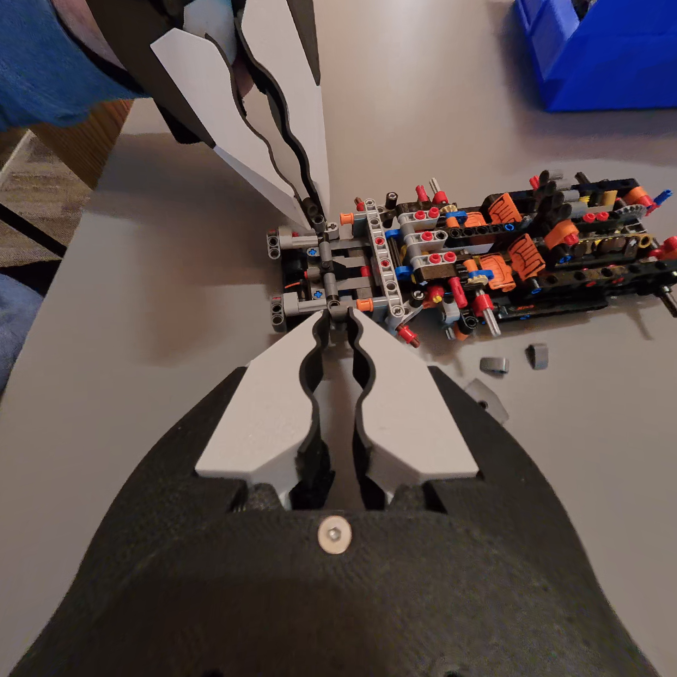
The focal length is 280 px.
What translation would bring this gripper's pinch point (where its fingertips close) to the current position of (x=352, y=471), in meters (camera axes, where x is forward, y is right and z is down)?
(0.007, 0.007, 0.090)

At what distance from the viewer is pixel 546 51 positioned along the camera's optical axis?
0.727 feet

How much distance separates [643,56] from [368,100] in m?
0.20

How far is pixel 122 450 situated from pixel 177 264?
13.1 cm

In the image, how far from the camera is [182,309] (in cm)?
20.2

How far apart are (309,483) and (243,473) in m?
0.10

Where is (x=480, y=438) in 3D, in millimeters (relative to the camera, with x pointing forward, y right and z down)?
(71, 36, 25)

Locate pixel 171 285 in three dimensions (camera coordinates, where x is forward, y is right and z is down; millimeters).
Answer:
(210, -123, -39)

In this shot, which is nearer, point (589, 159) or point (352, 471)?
point (352, 471)

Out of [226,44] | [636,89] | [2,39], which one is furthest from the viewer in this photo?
[636,89]

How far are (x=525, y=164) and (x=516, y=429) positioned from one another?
21.0cm

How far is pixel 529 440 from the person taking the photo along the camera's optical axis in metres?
0.16

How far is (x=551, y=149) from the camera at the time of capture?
23.3 cm

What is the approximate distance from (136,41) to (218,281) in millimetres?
122

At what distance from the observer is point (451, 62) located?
0.923 feet

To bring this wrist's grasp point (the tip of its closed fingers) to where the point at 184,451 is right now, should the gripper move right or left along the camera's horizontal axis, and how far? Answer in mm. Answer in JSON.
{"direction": "left", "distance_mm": 37}

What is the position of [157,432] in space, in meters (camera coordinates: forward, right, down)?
(0.173, -0.111, 0.057)

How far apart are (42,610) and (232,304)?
0.617ft

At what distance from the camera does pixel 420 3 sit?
32.1 cm

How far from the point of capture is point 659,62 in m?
0.21

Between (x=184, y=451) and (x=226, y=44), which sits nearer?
(x=184, y=451)

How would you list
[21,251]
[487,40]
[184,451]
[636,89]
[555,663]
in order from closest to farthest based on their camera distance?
[555,663], [184,451], [636,89], [487,40], [21,251]

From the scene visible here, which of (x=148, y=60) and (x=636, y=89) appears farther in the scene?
(x=636, y=89)

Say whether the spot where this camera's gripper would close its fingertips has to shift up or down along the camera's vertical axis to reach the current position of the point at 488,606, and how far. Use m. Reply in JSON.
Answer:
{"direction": "down", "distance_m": 0.054}

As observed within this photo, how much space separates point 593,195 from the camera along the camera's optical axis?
0.17 m

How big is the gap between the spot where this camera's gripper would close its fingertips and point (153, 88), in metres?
0.13

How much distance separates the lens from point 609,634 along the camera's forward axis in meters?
0.04
